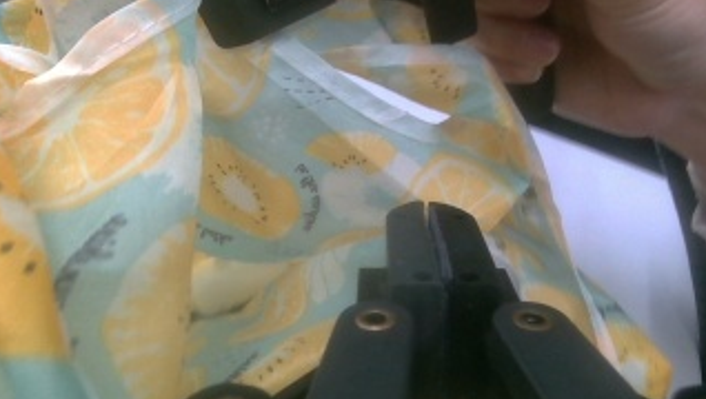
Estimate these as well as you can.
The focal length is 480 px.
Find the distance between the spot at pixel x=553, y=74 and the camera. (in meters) 0.200m.
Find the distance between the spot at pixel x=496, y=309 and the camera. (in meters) 0.080m.
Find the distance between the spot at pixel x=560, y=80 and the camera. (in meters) 0.201m.
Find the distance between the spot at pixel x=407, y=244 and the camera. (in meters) 0.096m.
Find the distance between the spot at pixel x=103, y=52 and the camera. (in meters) 0.119m.
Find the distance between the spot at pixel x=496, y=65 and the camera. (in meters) 0.188m.
